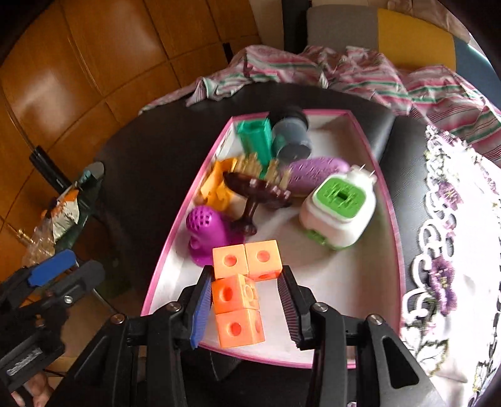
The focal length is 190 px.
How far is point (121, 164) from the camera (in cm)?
38.7
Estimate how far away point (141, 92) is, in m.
0.678
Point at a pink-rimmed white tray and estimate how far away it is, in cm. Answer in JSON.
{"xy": [393, 219], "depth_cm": 12.0}
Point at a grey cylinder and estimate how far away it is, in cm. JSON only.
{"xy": [291, 138], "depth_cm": 19.2}
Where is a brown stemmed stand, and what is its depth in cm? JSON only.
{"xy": [254, 194], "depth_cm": 14.9}
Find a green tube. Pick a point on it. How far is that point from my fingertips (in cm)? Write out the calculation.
Where the fingertips would meet: at (247, 271), depth ≈ 12.9 cm
Green tube: at (255, 135), depth ≈ 19.0 cm
Forward = object depth - fingertip depth = 19.0 - 12.9 = 6.1 cm
Right of the fingertips ≈ 0.9 cm
Down from the fingertips ≈ -12.5 cm
Straight-line distance = √(forward² + right² + down²) = √(6.1² + 0.9² + (-12.5)²) = 13.9 cm
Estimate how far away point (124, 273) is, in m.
0.200
